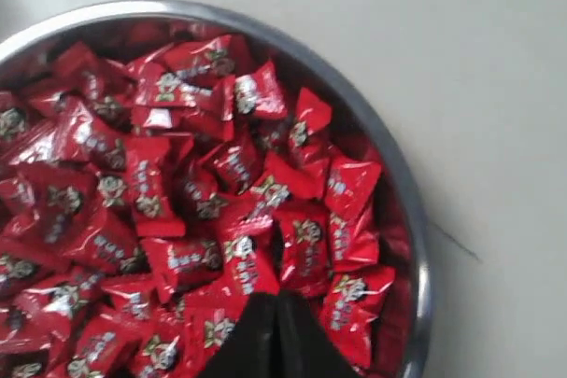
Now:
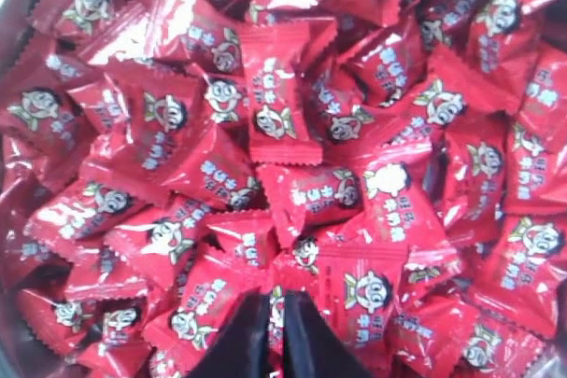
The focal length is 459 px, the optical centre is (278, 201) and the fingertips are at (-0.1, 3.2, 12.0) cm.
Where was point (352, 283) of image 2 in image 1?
[210, 328]
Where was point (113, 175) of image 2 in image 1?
[22, 248]
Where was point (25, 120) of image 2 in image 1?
out of view
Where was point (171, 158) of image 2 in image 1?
[69, 234]
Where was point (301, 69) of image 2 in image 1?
[168, 168]
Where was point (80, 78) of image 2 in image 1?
[0, 175]
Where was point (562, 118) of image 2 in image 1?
[350, 201]
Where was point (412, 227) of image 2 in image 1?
[257, 282]
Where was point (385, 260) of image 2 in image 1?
[238, 309]
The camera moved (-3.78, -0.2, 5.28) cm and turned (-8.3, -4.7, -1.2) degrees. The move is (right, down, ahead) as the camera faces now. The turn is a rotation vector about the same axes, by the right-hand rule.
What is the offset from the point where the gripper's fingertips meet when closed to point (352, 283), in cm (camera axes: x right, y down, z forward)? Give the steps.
Same point in image 1: (210, 328)
Lens distortion: small
Without the rotation = (210, 328) rotated by (8.3, 4.7, 1.2) degrees = (248, 257)
Parallax in x = 248 - 352 = -104 px
Pixels from centre = 248 - 278 = -30 px
Depth = (focal length * move right - pixels from centre * move ahead) / parallax = (459 * (-3.78) - (-30) * 5.28) / (-104) = (-1735.02 - (-158.4)) / (-104) = -1576.62 / (-104) = 15.2 cm
Right of the camera = (x - centre x) * depth / focal length = (352 - 278) * 15.2 / 459 = 2.5 cm
Down from the camera = (y - centre y) * depth / focal length = (283 - 201) * 15.2 / 459 = 2.7 cm
From the fingertips = (right, down, depth) - fingertips = (2.5, 2.7, 15.2) - (-0.1, 3.2, 12.0) = (2.6, -0.5, 3.2) cm
Would closing now pinch that exact spot? no
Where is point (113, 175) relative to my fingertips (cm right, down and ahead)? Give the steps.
Same point in image 1: (22, 248)
Lens distortion: small
Without the rotation = (22, 248) rotated by (8.3, 4.7, 1.2) degrees = (70, 176)
Parallax in x = 70 - 113 = -43 px
Pixels from centre = 70 - 278 = -208 px
Depth = (focal length * move right - pixels from centre * move ahead) / parallax = (459 * (-3.78) - (-208) * 5.28) / (-43) = (-1735.02 - (-1098.24)) / (-43) = -636.78 / (-43) = 14.8 cm
Right of the camera = (x - centre x) * depth / focal length = (113 - 278) * 14.8 / 459 = -5.3 cm
Down from the camera = (y - centre y) * depth / focal length = (175 - 201) * 14.8 / 459 = -0.8 cm
From the fingertips = (right, down, depth) - fingertips = (-5.3, -0.8, 14.8) - (-0.1, 3.2, 12.0) = (-5.2, -4.0, 2.8) cm
Would closing now pinch that exact spot? no
